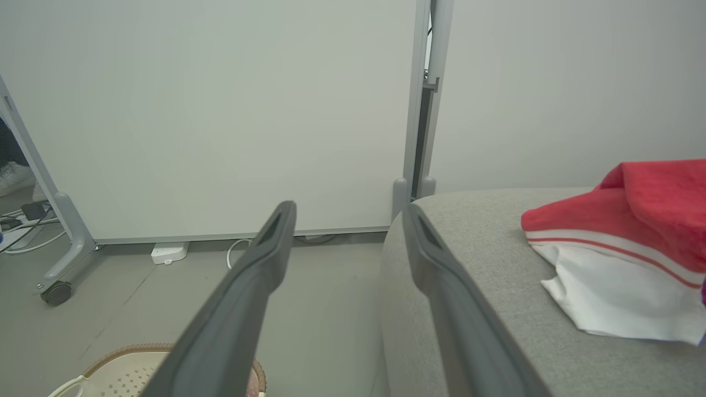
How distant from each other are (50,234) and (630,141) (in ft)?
6.408

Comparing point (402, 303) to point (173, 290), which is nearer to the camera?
point (402, 303)

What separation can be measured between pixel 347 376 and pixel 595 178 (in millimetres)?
878

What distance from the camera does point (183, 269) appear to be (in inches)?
31.27

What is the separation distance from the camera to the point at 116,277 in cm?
76.7

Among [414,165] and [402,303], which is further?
[414,165]

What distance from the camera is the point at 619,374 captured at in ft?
0.592

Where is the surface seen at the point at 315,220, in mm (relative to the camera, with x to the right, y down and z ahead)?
(-105, 71, 804)

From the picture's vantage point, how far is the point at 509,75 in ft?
2.063

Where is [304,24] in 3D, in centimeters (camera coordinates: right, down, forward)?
(-9.9, -36.4, 56.4)

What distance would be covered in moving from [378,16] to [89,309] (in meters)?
1.005

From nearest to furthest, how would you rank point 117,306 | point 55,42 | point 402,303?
point 402,303 < point 55,42 < point 117,306

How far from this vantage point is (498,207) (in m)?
0.393

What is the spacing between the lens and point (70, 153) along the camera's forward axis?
0.664 m

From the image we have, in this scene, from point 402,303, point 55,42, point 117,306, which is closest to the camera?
point 402,303

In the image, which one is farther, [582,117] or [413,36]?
[582,117]

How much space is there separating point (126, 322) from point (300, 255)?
45.9 centimetres

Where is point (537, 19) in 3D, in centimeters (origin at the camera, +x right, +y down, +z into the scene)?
(41.0, -39.0, 57.1)

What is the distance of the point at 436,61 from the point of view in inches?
24.19

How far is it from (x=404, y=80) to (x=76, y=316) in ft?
3.302

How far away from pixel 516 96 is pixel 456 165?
0.712 ft

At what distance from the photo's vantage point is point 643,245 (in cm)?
19.9

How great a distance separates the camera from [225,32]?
0.562 meters
